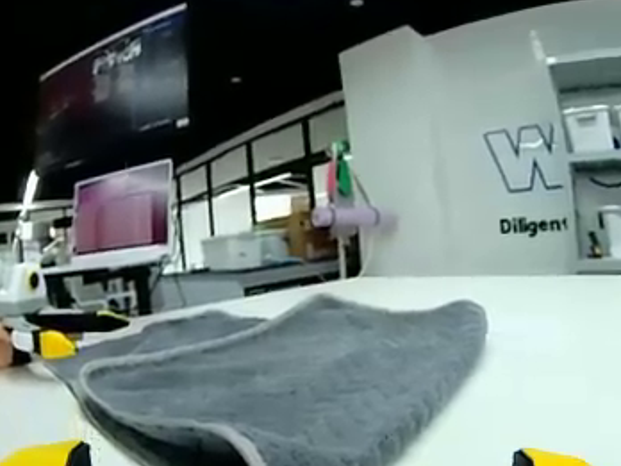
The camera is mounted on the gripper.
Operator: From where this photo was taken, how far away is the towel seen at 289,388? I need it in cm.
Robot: Around 25.5 cm
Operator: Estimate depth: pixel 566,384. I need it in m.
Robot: Around 0.223 m
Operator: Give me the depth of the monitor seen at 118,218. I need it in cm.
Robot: Around 94.1 cm
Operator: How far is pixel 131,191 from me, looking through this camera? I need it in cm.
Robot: Around 94.6 cm
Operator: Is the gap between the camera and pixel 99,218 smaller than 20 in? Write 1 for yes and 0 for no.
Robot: 0
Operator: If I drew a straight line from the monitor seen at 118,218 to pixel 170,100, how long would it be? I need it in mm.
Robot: Around 355 mm
